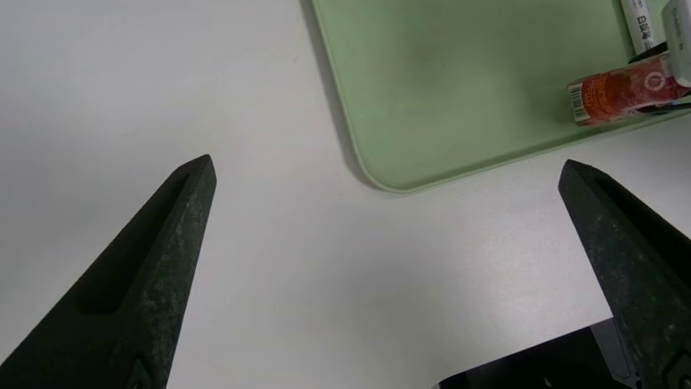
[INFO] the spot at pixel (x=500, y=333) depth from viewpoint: 357 millimetres
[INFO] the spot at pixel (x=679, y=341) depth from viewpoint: 79 millimetres
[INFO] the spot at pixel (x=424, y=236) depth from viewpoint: 352 millimetres
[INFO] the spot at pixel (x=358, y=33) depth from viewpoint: 350 millimetres
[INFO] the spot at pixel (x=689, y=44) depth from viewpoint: 214 millimetres
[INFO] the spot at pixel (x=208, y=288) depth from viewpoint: 331 millimetres
